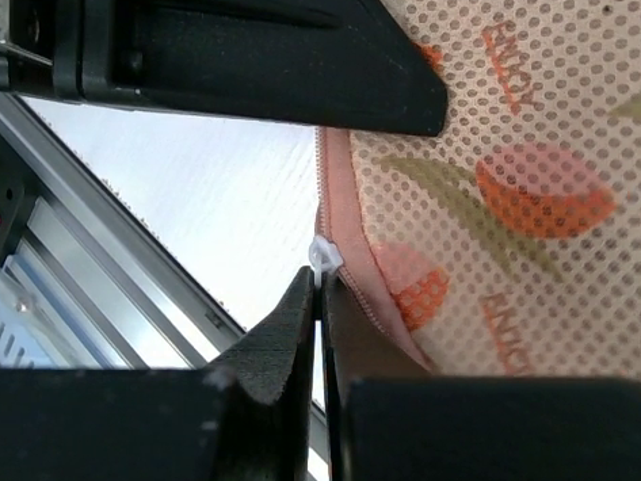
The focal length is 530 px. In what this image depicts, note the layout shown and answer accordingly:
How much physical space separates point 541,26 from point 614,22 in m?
0.018

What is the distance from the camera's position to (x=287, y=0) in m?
0.116

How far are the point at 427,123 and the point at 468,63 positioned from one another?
0.023 meters

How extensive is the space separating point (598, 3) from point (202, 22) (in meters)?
0.100

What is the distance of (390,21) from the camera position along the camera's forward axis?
124mm

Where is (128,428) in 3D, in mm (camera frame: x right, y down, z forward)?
(-11, 11, 32)

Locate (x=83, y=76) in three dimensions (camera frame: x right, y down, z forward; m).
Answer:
(-0.046, -0.032, 0.102)

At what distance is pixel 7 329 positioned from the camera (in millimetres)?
322

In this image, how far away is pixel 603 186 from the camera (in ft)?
0.434

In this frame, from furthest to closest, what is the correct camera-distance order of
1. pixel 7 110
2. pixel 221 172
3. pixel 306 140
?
pixel 7 110
pixel 221 172
pixel 306 140

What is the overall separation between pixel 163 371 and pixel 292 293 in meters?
0.089

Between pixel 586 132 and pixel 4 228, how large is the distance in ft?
0.979

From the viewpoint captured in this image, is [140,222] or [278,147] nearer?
[278,147]

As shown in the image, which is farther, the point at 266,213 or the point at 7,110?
the point at 7,110

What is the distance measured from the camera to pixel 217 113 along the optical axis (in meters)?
0.116

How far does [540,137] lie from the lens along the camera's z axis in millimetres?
136

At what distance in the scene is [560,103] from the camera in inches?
5.30

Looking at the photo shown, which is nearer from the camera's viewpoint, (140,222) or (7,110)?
(140,222)

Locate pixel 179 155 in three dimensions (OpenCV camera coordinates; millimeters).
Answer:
(-65, -40, 245)

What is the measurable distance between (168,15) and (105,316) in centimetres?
20.6

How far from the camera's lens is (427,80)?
0.129m

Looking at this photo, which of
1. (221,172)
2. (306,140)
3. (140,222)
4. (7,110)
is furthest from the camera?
(7,110)

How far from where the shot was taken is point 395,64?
126 mm
